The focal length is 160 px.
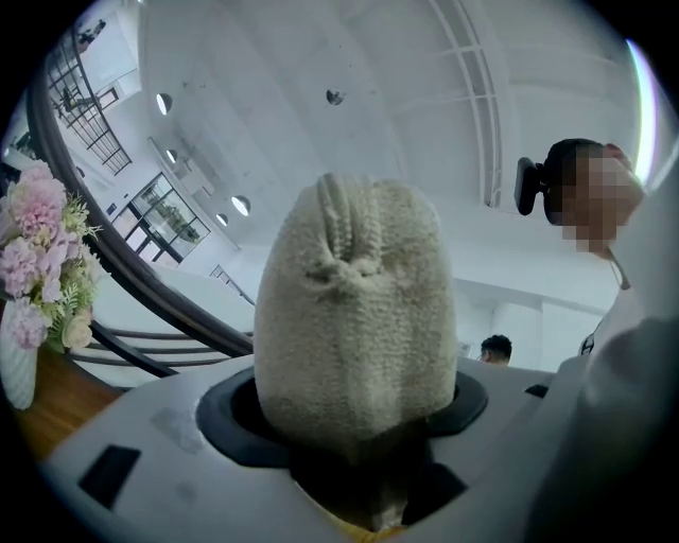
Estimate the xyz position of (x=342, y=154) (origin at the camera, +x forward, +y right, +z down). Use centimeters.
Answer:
(237.9, -2.3, -198.3)

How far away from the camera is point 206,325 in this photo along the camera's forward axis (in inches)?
13.22

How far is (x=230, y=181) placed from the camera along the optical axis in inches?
147.05

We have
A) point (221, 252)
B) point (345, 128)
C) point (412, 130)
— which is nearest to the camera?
point (412, 130)

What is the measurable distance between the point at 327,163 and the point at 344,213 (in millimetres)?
3246

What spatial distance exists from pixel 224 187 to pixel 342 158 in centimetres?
384.3

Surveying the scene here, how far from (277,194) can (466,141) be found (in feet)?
12.891

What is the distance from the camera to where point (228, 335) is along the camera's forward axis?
0.386m

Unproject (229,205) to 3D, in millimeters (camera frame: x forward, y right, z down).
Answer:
(4275, -3600, -2093)

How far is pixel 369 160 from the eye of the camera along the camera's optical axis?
7.402ft

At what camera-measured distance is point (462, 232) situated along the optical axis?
1.607 metres

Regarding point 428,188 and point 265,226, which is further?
point 265,226

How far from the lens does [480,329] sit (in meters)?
2.361

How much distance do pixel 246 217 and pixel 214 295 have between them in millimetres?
4027

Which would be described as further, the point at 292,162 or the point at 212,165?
the point at 212,165

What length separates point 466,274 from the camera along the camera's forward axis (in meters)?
1.301

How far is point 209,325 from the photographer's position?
34.4cm
